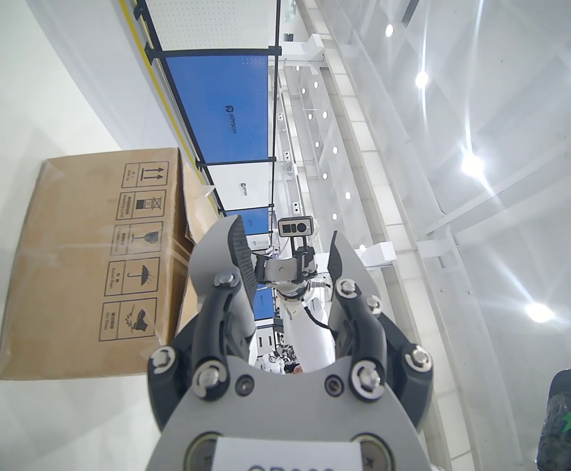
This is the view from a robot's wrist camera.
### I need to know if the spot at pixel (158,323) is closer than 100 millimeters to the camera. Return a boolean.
False

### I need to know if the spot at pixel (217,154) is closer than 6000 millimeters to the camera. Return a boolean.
True

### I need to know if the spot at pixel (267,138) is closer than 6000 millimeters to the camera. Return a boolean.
True

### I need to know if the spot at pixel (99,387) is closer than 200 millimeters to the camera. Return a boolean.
False

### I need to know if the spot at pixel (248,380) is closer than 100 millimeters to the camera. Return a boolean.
True

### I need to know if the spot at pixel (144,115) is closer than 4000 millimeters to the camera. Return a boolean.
True

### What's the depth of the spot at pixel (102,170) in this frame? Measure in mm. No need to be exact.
It's roughly 234 millimeters from the lens.

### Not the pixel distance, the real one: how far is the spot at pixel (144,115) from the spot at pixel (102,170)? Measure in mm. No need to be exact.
My estimate is 1933 millimeters.

